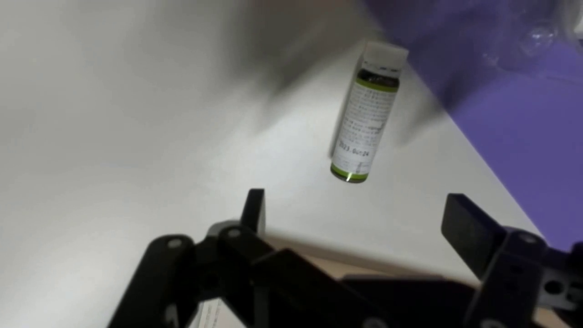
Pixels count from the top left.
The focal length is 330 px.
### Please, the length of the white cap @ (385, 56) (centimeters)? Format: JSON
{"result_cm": 2.2}

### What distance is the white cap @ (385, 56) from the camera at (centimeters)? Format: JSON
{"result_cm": 17.2}

